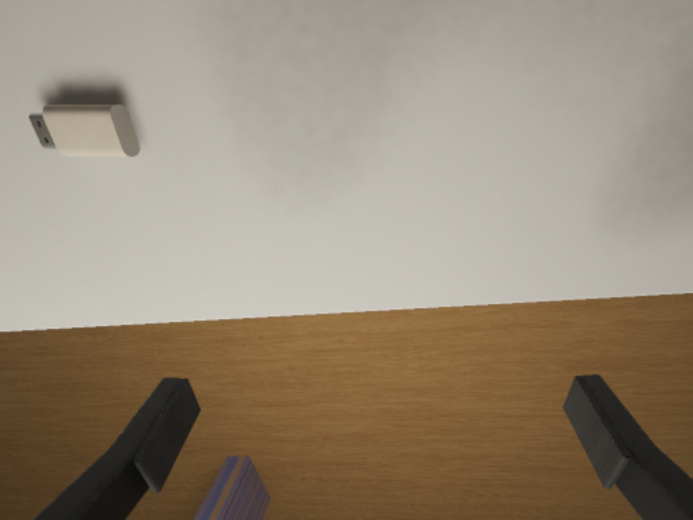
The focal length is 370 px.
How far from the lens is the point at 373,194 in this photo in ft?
0.46

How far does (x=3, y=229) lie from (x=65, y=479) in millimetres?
2128

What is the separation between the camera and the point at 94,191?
0.536ft

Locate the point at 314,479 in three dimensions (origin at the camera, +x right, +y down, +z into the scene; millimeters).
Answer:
(-119, 848, 1373)

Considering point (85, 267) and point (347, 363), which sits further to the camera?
point (347, 363)

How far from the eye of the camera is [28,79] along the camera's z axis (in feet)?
0.48

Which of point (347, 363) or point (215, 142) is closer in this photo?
point (215, 142)

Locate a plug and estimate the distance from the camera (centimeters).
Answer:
(87, 130), 14.1 centimeters

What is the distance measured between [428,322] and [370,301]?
0.83 meters

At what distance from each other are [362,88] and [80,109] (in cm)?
9.7

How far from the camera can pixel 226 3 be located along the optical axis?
0.12 m

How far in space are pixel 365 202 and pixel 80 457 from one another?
6.613ft

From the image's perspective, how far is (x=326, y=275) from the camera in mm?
159

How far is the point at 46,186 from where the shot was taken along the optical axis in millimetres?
167

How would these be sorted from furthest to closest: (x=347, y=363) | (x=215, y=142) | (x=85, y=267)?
(x=347, y=363) > (x=85, y=267) > (x=215, y=142)

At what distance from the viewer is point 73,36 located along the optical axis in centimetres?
13.7

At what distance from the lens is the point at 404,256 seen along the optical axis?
0.15 m

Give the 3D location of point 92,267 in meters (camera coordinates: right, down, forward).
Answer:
(-0.116, 0.004, 0.183)
